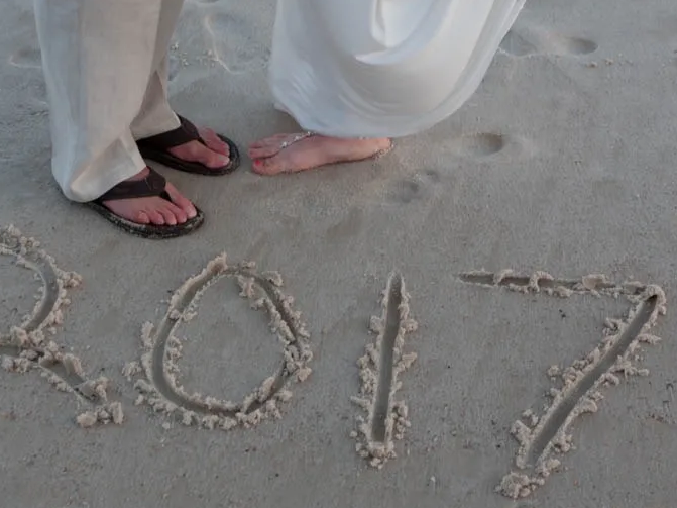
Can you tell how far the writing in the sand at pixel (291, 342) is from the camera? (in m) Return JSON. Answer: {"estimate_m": 2.290}
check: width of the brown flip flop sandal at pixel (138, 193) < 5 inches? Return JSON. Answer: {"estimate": true}
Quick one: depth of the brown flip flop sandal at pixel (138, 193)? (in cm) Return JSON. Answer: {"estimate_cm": 249.9}
